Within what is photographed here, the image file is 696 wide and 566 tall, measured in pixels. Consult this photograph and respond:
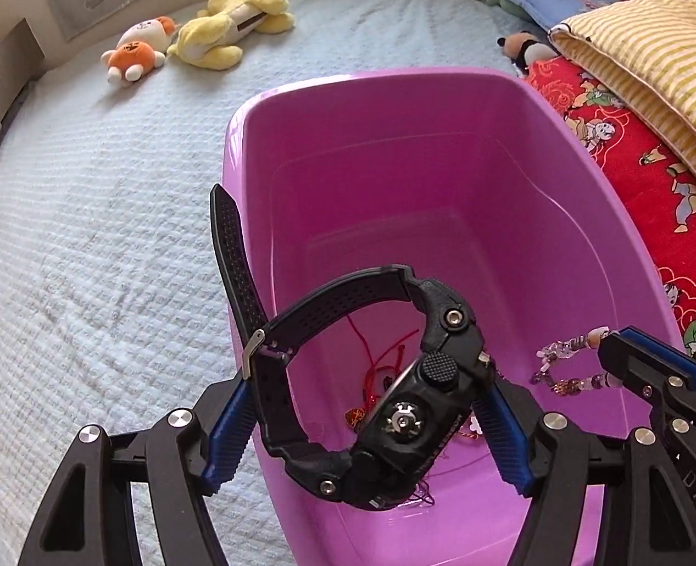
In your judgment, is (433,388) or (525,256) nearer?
(433,388)

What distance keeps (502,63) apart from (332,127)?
503 millimetres

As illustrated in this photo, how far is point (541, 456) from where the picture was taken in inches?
2.51

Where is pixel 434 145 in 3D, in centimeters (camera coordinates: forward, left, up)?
(28.6, -7.9, 12.6)

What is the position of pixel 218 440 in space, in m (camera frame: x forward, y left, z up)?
(0.075, 0.033, -0.040)

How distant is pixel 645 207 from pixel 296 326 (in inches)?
11.29

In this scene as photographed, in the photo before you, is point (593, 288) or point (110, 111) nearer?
point (593, 288)

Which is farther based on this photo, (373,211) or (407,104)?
(373,211)

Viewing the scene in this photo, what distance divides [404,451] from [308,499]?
80mm

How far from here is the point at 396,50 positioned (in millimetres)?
509

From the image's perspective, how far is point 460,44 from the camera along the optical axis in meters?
0.525

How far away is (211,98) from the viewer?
1.543 ft

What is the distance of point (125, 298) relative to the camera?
1.145 ft

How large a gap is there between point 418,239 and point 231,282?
289 millimetres

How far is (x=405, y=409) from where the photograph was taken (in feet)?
0.253

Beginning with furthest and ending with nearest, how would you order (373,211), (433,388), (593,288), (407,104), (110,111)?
1. (110,111)
2. (373,211)
3. (407,104)
4. (593,288)
5. (433,388)

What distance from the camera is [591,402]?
22.0 centimetres

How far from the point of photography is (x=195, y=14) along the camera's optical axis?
63.1cm

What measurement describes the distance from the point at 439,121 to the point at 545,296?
0.186m

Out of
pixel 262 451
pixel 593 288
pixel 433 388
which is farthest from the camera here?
pixel 593 288

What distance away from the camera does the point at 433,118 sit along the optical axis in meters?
0.258

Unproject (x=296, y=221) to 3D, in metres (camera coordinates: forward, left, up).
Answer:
(0.325, 0.051, 0.060)

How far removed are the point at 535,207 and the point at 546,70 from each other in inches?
7.86
